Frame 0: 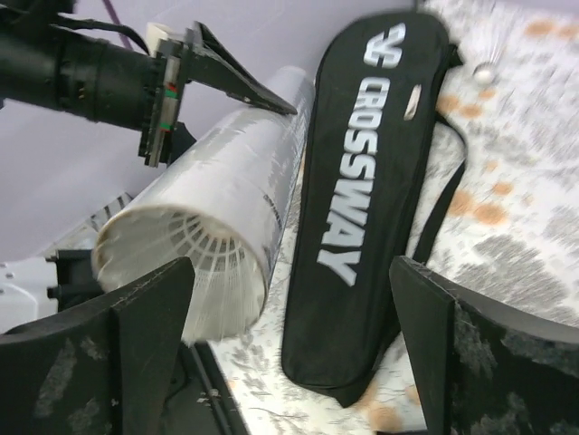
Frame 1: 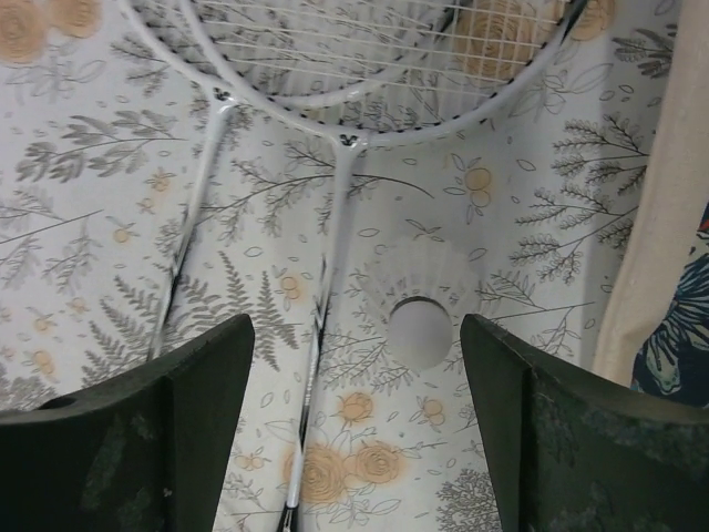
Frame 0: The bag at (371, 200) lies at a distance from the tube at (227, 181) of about 34.0 centimetres.
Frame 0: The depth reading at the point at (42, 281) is 33.3 centimetres.
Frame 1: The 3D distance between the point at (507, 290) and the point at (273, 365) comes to 14.2 centimetres.
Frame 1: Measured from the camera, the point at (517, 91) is 20.5 centimetres away.
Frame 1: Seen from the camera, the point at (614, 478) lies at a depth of 6.1 centimetres.
